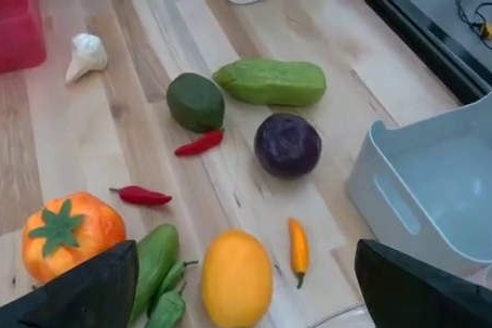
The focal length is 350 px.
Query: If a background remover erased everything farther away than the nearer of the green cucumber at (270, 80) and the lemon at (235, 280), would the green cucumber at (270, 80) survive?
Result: no
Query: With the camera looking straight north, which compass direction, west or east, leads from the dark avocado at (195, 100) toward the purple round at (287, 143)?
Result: east
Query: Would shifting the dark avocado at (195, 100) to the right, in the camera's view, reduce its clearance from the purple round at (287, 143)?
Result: yes
